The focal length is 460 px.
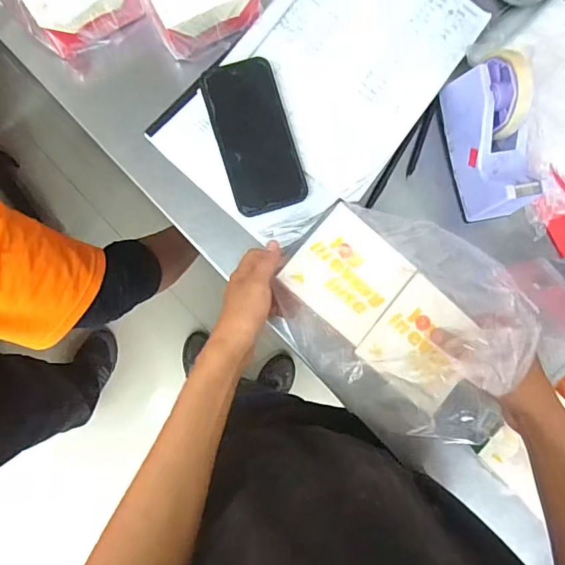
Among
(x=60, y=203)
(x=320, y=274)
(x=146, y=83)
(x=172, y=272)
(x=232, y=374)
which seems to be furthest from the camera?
(x=60, y=203)

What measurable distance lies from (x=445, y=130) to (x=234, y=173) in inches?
10.27

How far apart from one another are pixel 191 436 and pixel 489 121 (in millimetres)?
428

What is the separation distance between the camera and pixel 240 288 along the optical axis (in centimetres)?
41.7

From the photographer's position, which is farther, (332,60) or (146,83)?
(146,83)

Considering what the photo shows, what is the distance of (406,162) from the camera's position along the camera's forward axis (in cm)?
54.6

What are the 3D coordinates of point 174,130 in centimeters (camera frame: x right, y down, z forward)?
(-12.0, -16.9, 50.9)

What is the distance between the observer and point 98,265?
2.037ft

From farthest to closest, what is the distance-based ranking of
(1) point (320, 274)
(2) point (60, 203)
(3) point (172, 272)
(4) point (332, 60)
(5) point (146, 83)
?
(2) point (60, 203), (3) point (172, 272), (5) point (146, 83), (4) point (332, 60), (1) point (320, 274)

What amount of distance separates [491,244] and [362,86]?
9.43 inches

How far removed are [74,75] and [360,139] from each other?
0.349 m

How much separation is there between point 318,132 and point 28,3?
1.062 ft

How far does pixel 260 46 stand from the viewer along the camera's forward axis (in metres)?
0.519

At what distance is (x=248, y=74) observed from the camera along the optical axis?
1.618ft

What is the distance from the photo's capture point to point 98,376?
1229 millimetres

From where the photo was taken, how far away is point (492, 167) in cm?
50.1

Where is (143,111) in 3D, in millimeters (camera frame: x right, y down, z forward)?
(-189, -233, 622)

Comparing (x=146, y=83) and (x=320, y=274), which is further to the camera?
(x=146, y=83)

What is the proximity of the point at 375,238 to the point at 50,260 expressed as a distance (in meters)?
0.391

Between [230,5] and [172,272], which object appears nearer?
[230,5]

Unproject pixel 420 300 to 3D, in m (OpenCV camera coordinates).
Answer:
(0.142, 0.019, 0.469)

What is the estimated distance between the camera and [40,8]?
459mm

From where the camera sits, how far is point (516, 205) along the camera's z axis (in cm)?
53.7
